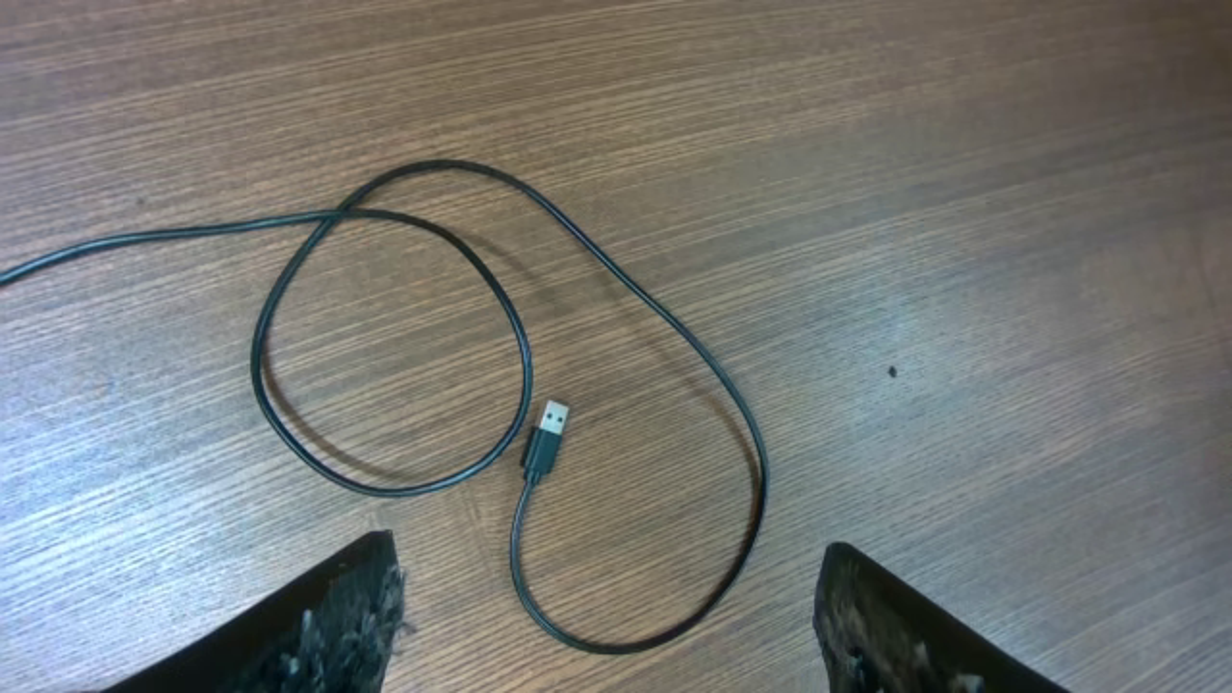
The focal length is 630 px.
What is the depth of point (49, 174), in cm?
23.0
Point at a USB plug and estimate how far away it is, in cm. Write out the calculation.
Pixel: (545, 434)
Endpoints: (531, 481), (557, 403)
Size in the image = √((557 - 531)² + (481 - 403)²) = 82 px
Real size ≈ 3.4 cm
Depth = focal length × real size / size in the image = 630 × 3.4 / 82 = 26.1 cm
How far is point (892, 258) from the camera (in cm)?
31.9
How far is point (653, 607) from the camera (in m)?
0.266
